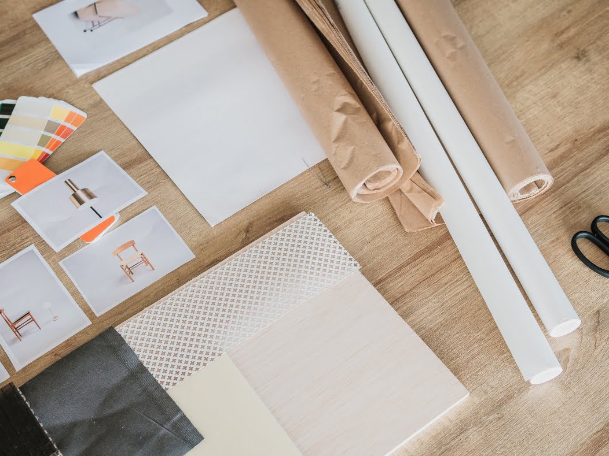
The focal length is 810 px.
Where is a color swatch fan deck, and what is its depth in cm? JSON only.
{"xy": [6, 139], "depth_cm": 107.0}
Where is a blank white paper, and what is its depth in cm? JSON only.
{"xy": [213, 117], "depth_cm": 112.2}
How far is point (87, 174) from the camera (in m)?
1.073
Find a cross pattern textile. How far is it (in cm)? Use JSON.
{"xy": [236, 299], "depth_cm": 98.5}
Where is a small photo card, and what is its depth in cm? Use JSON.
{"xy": [77, 200], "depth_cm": 105.2}
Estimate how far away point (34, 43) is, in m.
1.163
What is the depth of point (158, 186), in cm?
107.2
